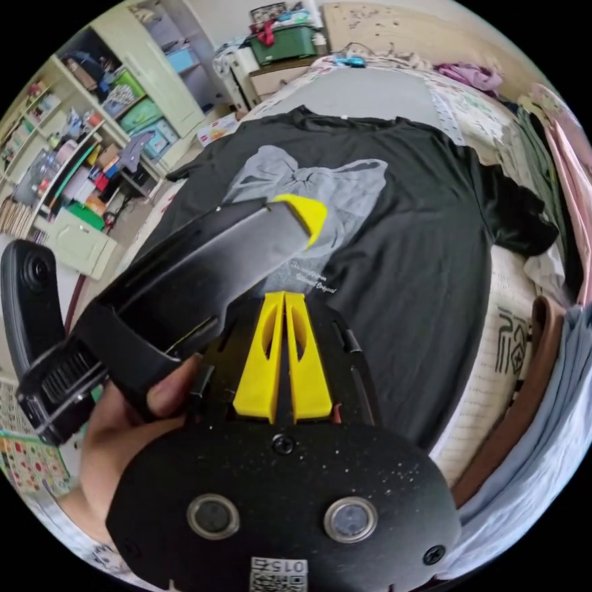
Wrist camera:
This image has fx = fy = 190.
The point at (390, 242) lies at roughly 7.8 in from the camera.
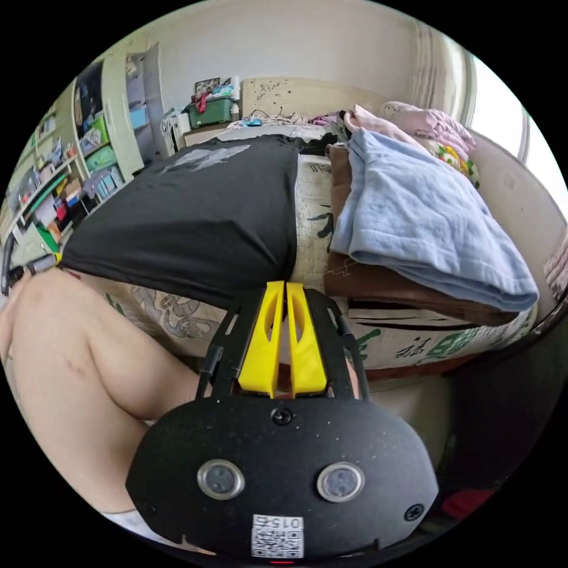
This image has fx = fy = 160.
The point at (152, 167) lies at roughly 16.3 in from the camera.
